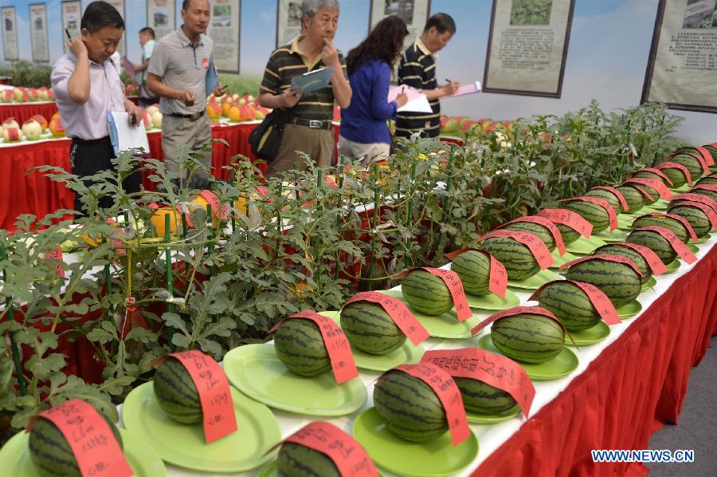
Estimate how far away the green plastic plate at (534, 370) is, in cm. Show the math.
Edges: (477, 345), (579, 362)
True size ~ 21.8 cm
Apparent size = sqrt((579 - 477)**2 + (362 - 345)**2) = 103 px
Focal length ~ 530 px
Depth = focal length * true size / apparent size = 530 * 21.8 / 103 = 112.2 cm
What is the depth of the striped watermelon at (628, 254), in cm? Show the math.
Edges: (597, 247), (654, 283)
True size ~ 19.2 cm
Apparent size = sqrt((654 - 597)**2 + (283 - 247)**2) = 67 px
Depth = focal length * true size / apparent size = 530 * 19.2 / 67 = 151.9 cm
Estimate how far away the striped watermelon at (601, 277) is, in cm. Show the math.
Edges: (573, 264), (634, 301)
True size ~ 18.4 cm
Apparent size = sqrt((634 - 573)**2 + (301 - 264)**2) = 71 px
Depth = focal length * true size / apparent size = 530 * 18.4 / 71 = 137.4 cm
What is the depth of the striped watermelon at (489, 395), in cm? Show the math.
Edges: (453, 377), (518, 410)
True size ~ 12.8 cm
Apparent size = sqrt((518 - 453)**2 + (410 - 377)**2) = 73 px
Depth = focal length * true size / apparent size = 530 * 12.8 / 73 = 92.9 cm
